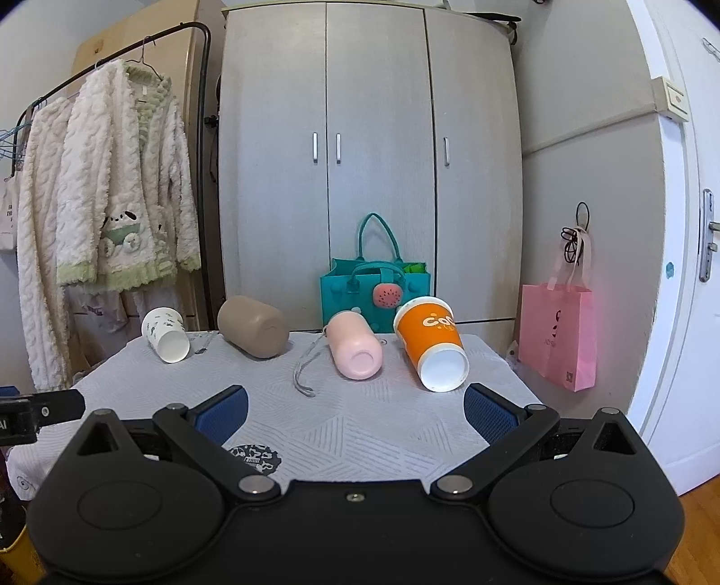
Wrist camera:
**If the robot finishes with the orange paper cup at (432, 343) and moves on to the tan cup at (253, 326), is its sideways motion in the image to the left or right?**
Left

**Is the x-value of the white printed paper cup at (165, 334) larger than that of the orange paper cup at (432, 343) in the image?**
No

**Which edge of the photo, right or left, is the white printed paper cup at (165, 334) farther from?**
Right

